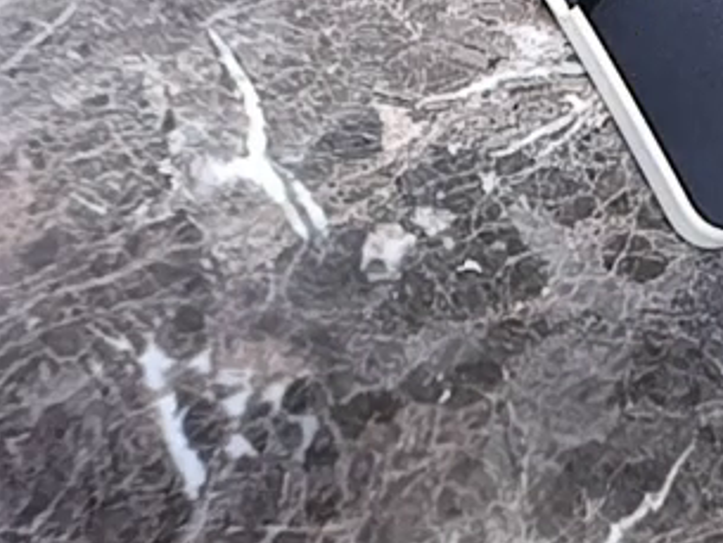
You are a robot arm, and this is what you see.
Q: Camera-to-spot at pixel column 285, row 354 range, in millimetres? No need to be exact. Number only.
A: 203
Q: How far does the camera sit from the spot at pixel column 626, row 406, in millimetres? No need to be exact. Number only.
A: 207
Q: How much farther from the viewer is the spot at pixel column 91, row 103 than the spot at pixel column 110, row 501, in millimetres? No need to be exact. Number only.
A: 31
Q: Work out how far the spot at pixel column 510, row 136 is from the camera's viewpoint. [millimetres] No need to be exact. Number only.
A: 227
Q: Find out if the spot at pixel column 105, row 487 is farther than 300 millimeters from the camera
A: No.
Q: Distance of the spot at pixel column 231, row 299 from the lens, in millimetres? No need to be exact. Number only.
A: 206
